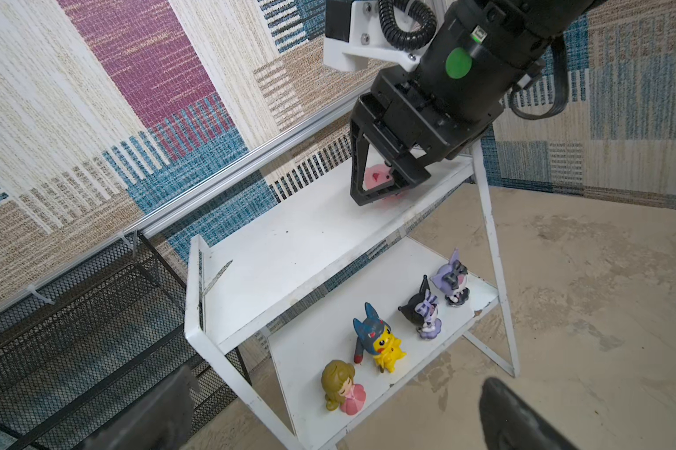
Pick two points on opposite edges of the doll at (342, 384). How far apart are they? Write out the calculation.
Physical span ≈ 6.1 cm
Opposite edges: (337, 359), (349, 415)
Apparent span = √((349 − 337)² + (415 − 359)²) = 57 px
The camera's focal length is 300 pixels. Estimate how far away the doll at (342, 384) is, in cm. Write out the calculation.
Depth = focal length × physical span ÷ apparent span = 300 × 6.1 ÷ 57 = 32.1 cm
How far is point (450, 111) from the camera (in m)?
0.190
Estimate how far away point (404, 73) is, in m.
0.197
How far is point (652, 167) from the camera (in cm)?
57.4
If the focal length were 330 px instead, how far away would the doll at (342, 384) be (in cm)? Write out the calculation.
Depth = focal length × physical span ÷ apparent span = 330 × 6.1 ÷ 57 = 35.3 cm
